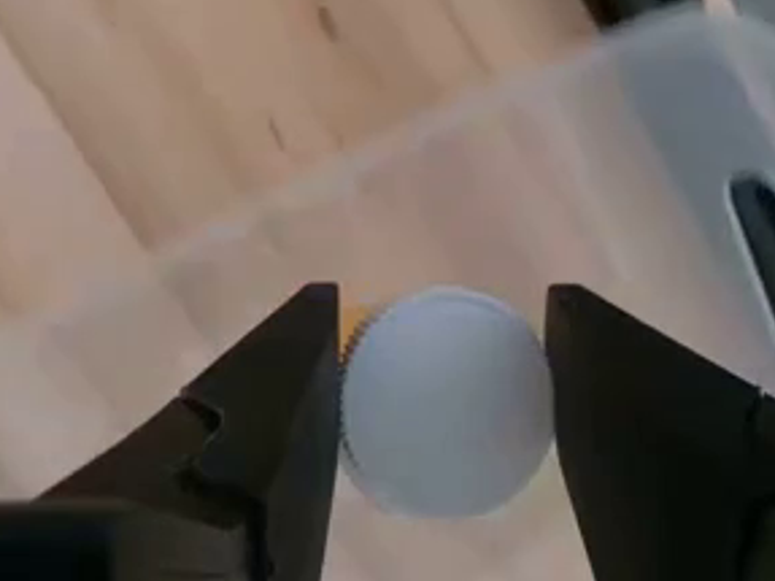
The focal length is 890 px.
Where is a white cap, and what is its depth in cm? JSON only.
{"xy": [446, 393], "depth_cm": 10.8}
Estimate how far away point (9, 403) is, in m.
0.20
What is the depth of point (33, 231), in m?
0.20
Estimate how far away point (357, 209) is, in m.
0.23
